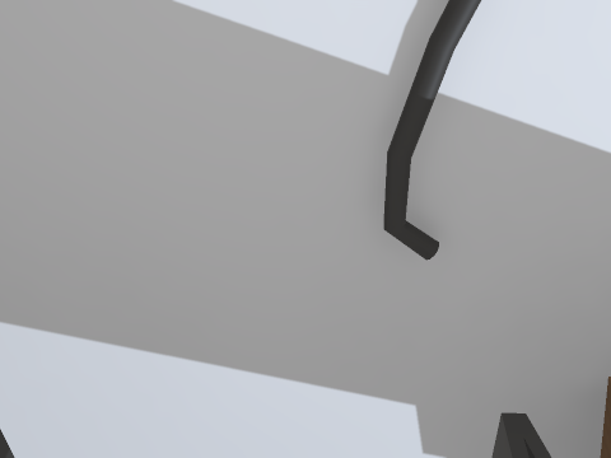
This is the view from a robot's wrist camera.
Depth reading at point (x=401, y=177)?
Close to 9.4 centimetres.
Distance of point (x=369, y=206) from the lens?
That's 10.1 centimetres.
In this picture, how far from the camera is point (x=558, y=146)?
Looks like 9.4 centimetres.
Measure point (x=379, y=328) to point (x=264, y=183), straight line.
Best guess: 3.5 centimetres.
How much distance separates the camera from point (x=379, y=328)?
That's 11.5 centimetres.
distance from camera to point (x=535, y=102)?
About 9.0 centimetres.
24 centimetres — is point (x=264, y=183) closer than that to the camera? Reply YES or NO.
YES.
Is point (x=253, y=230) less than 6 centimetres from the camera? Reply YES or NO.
NO.
